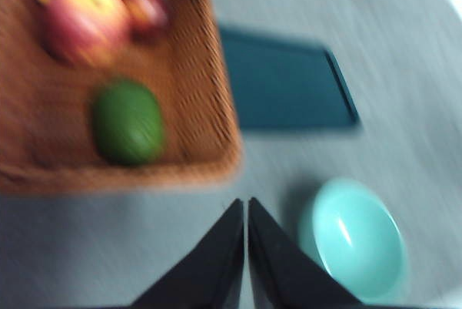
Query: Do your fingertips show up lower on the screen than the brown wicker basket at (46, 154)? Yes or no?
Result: Yes.
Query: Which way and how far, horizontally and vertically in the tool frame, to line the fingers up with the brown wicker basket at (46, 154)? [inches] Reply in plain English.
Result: You'd move 6.4 inches left and 2.0 inches down.
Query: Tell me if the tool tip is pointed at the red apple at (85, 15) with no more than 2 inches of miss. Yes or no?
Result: No.
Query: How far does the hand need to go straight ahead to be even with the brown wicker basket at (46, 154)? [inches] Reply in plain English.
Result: 6.0 inches more.
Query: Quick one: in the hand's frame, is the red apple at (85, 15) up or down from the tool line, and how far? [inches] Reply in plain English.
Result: It's 2.1 inches up in the gripper's frame.
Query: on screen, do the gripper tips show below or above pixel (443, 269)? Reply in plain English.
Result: The gripper tips appear above pixel (443, 269) in the photo.
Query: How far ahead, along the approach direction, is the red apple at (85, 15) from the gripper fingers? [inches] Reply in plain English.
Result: 7.6 inches from the fingertips.
